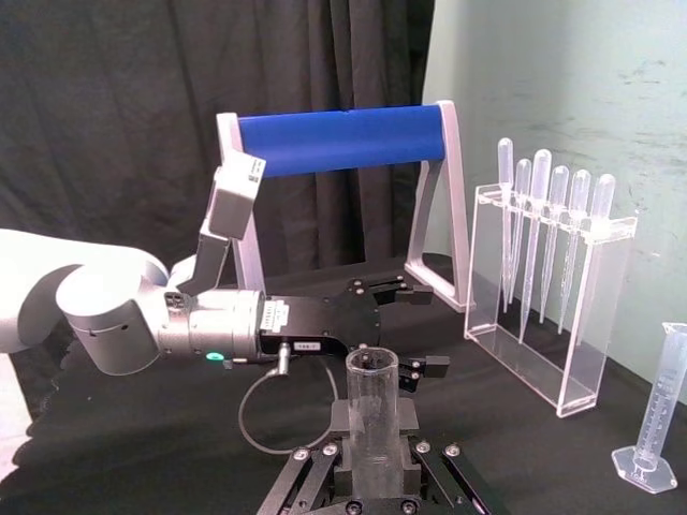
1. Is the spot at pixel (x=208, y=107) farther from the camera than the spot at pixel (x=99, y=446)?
yes
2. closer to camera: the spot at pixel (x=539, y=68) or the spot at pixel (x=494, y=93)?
the spot at pixel (x=539, y=68)
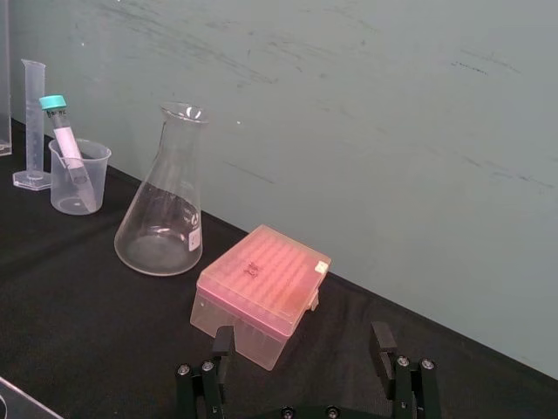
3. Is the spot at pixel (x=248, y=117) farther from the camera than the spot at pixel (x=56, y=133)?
yes
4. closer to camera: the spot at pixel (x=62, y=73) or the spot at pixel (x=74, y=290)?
the spot at pixel (x=74, y=290)
